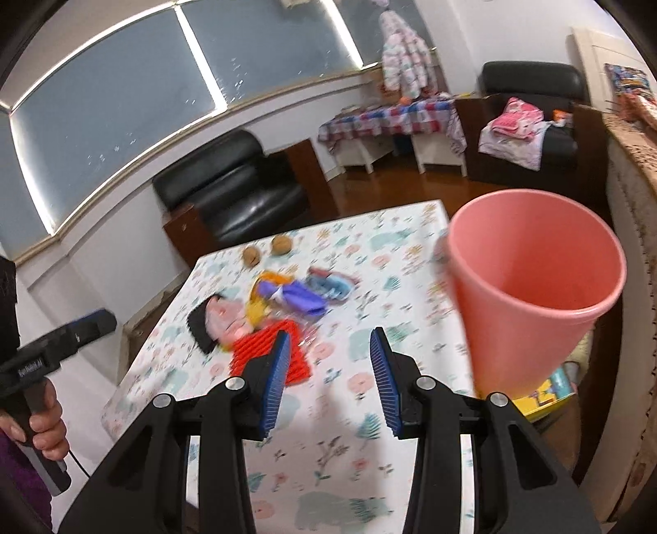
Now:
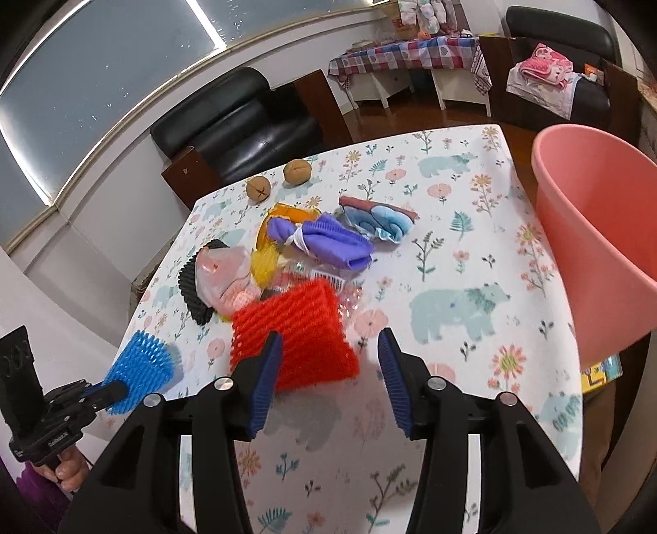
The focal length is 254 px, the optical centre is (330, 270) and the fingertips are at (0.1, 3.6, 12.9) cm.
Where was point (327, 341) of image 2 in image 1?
[294, 360]
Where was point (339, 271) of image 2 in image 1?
[304, 316]
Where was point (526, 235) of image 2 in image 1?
[435, 288]
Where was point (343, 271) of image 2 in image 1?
[306, 316]
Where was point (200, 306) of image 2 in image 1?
[206, 340]
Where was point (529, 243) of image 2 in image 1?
[436, 294]
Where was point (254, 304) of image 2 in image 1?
[248, 335]
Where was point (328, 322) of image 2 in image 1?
[295, 348]
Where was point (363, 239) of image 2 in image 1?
[320, 297]
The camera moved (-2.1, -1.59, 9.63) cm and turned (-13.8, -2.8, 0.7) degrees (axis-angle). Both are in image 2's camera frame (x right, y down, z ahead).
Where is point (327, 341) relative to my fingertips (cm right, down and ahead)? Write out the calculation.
Match in image 1: (294, 360)
Lens distortion: too large to triangulate
Depth: about 12.8 cm
Right of the camera = (x - centre x) * depth / focal length = (327 - 330) * 12.8 / 254 = -0.2 cm
Down from the camera = (y - centre y) * depth / focal length = (341 - 270) * 12.8 / 254 = 3.6 cm
From the fingertips = (right, down, depth) - fingertips = (-0.2, 3.6, 12.8) - (0.1, 3.6, 12.9) = (-0.3, 0.0, -0.1) cm
If I closed now, would that point be between the fingertips? yes
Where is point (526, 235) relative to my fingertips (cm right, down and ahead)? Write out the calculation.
Match in image 1: (435, 288)
Lens distortion: too large to triangulate
Depth: about 14.2 cm
Right of the camera: about 14.2 cm
Down from the camera: about -2.6 cm
From the fingertips = (right, down, depth) - fingertips = (14.2, -2.6, 14.2) - (0.1, 3.6, 12.9) = (14.1, -6.2, 1.3) cm
If I closed now, would that point be between the fingertips? no
